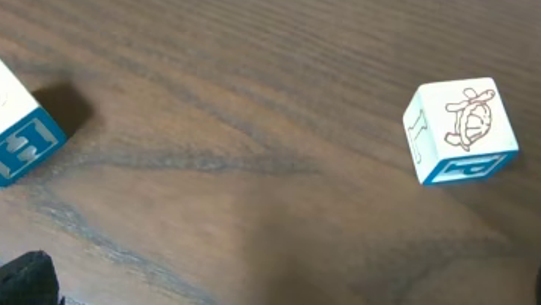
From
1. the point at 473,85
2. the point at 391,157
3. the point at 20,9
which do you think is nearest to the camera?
the point at 473,85

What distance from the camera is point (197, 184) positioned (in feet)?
0.64

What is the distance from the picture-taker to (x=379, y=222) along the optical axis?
0.620 feet

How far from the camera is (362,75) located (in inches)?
8.41

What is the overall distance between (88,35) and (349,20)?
11.9cm

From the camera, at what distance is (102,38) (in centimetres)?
22.0

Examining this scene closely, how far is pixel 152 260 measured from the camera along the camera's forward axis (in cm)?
18.4

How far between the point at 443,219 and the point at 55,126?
0.500ft

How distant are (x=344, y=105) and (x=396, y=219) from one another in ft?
0.17

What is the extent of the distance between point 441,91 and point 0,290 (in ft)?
0.49

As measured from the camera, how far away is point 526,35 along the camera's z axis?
22.2 centimetres

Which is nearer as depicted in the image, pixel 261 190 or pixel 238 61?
pixel 261 190

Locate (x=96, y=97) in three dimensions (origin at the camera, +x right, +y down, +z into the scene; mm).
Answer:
(-73, -23, 209)

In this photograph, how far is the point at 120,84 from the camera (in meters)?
0.21

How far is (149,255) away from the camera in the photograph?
0.605 feet

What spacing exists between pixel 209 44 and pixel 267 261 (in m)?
0.10

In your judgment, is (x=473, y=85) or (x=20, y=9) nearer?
(x=473, y=85)

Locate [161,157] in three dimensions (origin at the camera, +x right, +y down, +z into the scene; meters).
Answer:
(-0.043, 0.001, 0.199)

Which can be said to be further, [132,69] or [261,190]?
[132,69]

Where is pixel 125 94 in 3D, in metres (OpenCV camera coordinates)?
(-0.061, -0.025, 0.209)

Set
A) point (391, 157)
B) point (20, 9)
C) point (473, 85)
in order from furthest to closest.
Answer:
point (20, 9) > point (391, 157) > point (473, 85)

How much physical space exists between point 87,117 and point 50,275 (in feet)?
0.38

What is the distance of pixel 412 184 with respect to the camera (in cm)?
19.5
